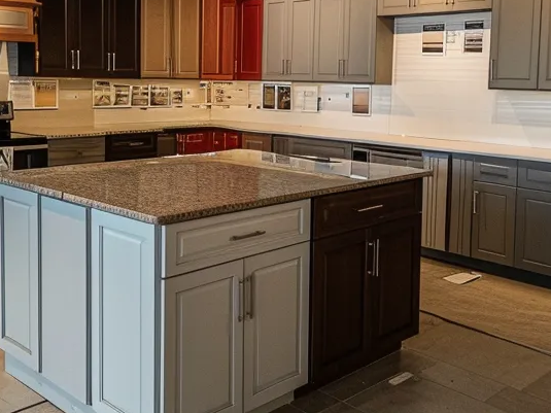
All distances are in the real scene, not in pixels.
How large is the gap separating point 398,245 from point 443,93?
2746 millimetres

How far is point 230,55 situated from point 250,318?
472 cm

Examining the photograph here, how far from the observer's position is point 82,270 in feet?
9.22

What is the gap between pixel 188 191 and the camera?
9.61ft

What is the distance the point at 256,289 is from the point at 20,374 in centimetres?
130

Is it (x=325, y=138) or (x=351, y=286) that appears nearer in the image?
(x=351, y=286)

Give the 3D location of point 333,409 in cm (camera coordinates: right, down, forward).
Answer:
(24, 85, 318)

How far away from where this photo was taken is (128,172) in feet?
11.3

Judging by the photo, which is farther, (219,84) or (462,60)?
(219,84)

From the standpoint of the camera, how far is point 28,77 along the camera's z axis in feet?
20.2

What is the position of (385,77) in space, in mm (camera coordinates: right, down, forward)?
(941, -1116, 6259)

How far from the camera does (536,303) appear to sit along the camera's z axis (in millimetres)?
4660

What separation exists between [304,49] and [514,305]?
311 cm

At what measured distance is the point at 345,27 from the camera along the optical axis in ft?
20.5

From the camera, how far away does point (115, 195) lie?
277 centimetres

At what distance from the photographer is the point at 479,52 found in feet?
18.6

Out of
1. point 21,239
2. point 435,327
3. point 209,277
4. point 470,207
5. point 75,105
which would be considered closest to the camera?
point 209,277

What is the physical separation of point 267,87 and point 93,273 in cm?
486

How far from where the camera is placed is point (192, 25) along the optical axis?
22.9ft

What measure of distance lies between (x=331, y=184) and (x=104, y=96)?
415 cm

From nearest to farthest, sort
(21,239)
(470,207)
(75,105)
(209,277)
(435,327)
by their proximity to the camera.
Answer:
(209,277) < (21,239) < (435,327) < (470,207) < (75,105)

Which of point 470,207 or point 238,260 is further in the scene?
point 470,207

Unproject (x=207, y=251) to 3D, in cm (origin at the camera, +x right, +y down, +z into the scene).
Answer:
(-25, 16, 263)
